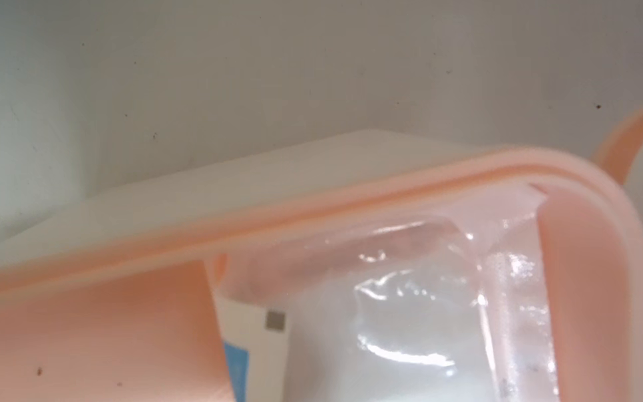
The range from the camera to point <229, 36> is 7 in.
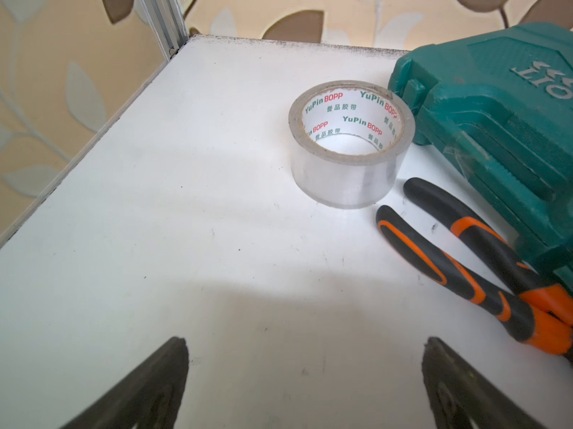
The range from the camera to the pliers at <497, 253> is 6 in.
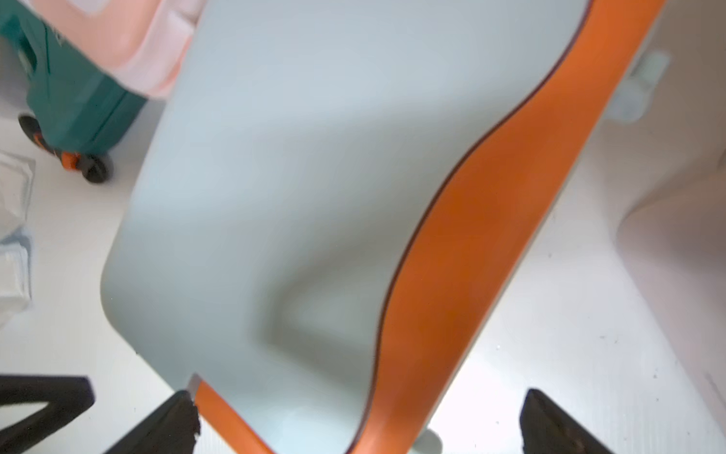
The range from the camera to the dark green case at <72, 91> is 12 in.
